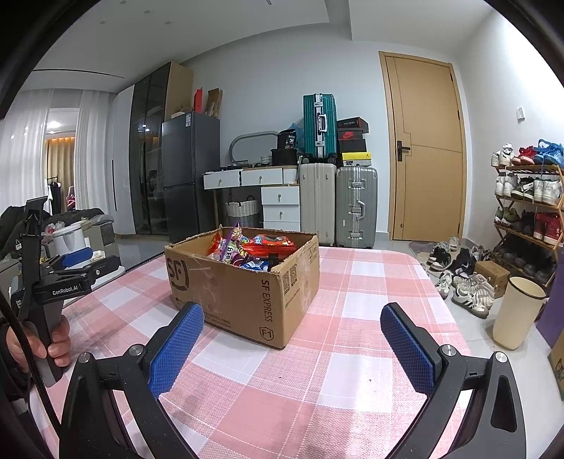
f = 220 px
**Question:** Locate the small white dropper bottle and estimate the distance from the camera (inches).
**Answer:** Not in frame

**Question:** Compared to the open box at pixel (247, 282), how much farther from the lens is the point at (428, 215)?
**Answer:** 76.4 in

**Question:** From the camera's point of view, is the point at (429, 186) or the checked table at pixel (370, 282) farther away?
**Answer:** The point at (429, 186)

